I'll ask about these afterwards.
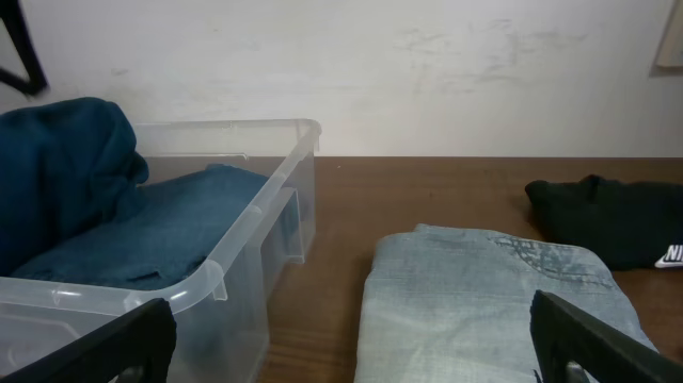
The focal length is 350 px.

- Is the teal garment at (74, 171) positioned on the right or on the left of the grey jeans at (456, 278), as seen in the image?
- left
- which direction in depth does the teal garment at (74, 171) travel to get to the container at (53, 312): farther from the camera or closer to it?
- closer
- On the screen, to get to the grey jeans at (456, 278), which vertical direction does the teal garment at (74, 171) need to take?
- down
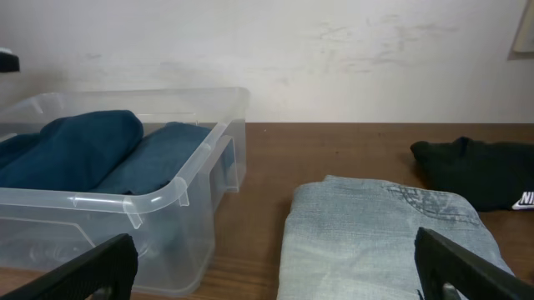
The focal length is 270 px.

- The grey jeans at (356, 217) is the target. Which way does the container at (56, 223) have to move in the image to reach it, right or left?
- right
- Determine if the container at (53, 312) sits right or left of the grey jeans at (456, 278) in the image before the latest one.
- left
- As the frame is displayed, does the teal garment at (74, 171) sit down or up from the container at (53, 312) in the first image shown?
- up
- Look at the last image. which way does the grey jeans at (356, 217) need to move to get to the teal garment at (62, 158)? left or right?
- left
